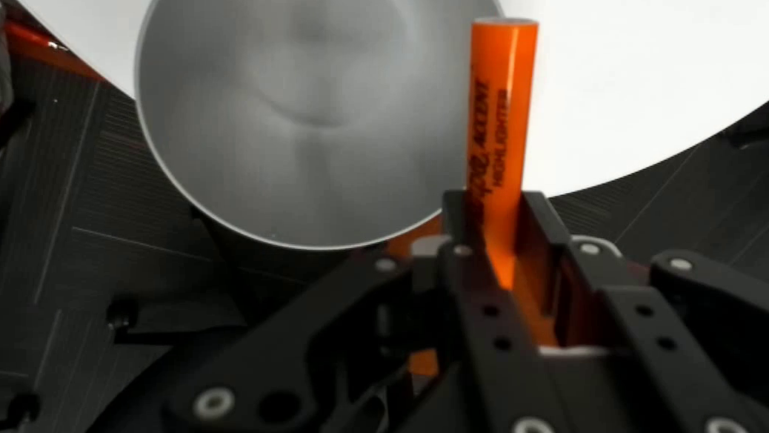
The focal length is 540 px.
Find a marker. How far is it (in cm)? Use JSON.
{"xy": [503, 35], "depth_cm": 13.4}
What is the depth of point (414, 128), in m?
0.33
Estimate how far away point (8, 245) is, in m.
1.18
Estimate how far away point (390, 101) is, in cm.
32.5
